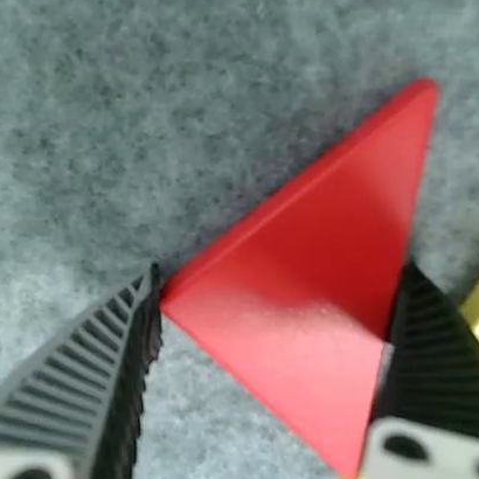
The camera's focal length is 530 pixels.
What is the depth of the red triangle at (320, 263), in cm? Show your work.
Real size: about 4.4 cm
Endpoints: (216, 241), (398, 280)
Apparent size = sqrt((398 - 216)^2 + (280 - 241)^2) = 186 px
Depth = focal length * real size / apparent size = 530 * 4.4 / 186 = 12.5 cm
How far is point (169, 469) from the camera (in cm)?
16.2
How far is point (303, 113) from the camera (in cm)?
12.4
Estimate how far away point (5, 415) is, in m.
0.085
